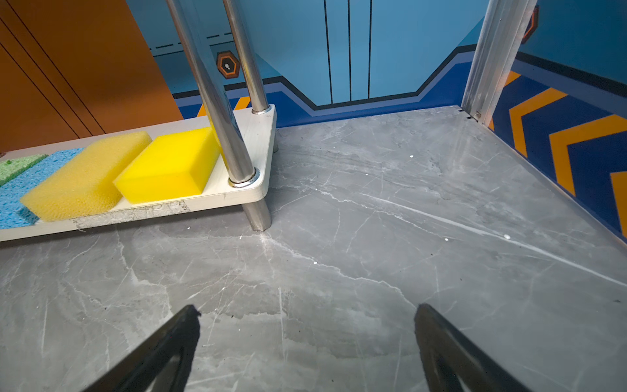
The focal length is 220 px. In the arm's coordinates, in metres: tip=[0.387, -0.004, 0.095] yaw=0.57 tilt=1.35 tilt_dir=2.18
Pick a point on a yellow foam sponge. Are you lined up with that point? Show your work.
Yellow foam sponge: pixel (77, 192)
Spot straight below the gripper: (322, 373)
Error right in the picture: about -0.204 m
Error up in the picture: about 0.111 m
Picture right, in the arm's axes = (cos(yaw), sin(yaw)) = (cos(0.57), sin(0.57)) = (0.842, 0.540)
Picture up, in the arm's axes = (-sin(yaw), cos(yaw)) = (-0.540, 0.842)
Move = error right * picture right + error up * picture up = -0.204 * (0.842, 0.540) + 0.111 * (-0.540, 0.842) = (-0.232, -0.017) m
Target = tip + move = (0.387, -0.004) + (-0.232, -0.017) = (0.155, -0.021) m
Distance to move = sqrt((-0.232)^2 + (-0.017)^2) = 0.233 m
Lined up (within 0.02 m)? 0.233 >= 0.02, so no
